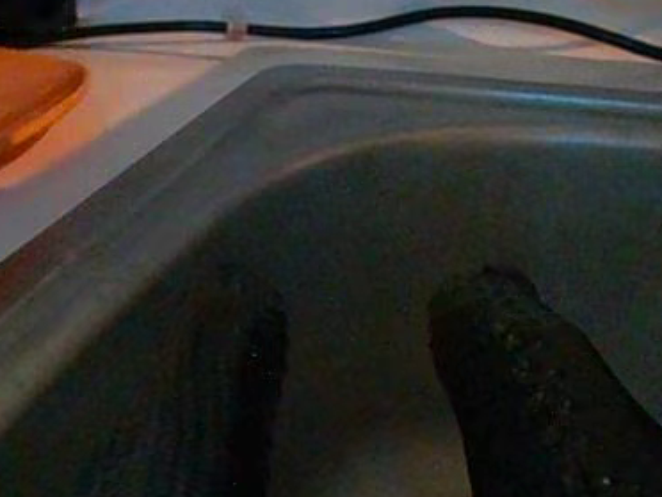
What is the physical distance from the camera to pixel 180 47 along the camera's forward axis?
358 millimetres

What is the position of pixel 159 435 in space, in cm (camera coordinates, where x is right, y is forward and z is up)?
(-1.6, 6.6, -1.7)

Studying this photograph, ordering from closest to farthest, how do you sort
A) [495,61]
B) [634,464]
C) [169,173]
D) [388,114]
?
1. [634,464]
2. [169,173]
3. [388,114]
4. [495,61]

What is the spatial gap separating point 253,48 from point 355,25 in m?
0.050

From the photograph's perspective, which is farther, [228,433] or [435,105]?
[435,105]

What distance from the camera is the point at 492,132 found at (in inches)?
10.09

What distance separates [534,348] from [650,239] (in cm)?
19.7

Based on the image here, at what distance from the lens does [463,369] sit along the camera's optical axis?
0.089 meters

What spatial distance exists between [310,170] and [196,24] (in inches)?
7.32

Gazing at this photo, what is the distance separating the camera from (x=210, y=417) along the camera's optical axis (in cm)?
6.8

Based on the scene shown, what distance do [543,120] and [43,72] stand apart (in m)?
0.186

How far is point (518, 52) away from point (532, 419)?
29.0 cm

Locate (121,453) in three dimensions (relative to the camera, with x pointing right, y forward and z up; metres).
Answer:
(-0.019, 0.065, -0.018)

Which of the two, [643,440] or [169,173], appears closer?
[643,440]

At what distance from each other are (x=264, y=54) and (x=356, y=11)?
0.051 meters

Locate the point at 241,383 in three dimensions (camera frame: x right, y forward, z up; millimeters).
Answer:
(-10, 76, -14)

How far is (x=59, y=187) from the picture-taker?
206mm

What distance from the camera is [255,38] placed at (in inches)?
14.35

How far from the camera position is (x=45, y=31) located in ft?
1.226

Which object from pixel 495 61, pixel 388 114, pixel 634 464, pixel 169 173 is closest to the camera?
pixel 634 464

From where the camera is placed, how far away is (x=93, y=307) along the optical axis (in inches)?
5.64

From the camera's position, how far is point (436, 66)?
1.063 feet

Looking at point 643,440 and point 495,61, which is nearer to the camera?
point 643,440
